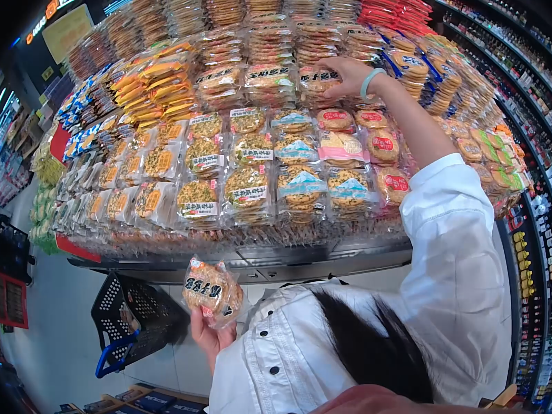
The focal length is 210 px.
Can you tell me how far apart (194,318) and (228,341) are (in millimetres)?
78

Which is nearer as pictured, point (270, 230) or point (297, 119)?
point (297, 119)

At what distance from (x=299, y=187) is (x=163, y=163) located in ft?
0.88

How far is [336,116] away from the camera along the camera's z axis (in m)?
0.40

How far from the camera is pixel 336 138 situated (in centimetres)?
38.3

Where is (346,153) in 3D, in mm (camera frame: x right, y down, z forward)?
(127, -99, 370)

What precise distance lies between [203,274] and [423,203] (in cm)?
35.9

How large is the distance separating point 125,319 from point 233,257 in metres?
1.07

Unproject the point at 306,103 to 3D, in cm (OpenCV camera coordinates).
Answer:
(6.4, -22.8, 42.7)

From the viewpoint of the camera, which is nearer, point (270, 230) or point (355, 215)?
point (355, 215)

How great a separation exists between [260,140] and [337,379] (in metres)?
0.38

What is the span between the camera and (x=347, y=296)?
9.25 inches

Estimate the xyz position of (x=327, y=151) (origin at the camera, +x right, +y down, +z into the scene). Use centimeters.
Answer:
(9.3, -10.3, 37.7)

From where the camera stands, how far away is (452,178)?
0.20m

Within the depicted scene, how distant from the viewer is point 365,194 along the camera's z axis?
34.3 cm

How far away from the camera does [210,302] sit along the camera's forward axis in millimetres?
302

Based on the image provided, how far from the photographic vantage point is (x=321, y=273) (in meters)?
1.43

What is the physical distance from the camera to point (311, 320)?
23.2 centimetres

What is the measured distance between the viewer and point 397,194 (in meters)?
0.32

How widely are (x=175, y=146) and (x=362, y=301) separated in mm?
426
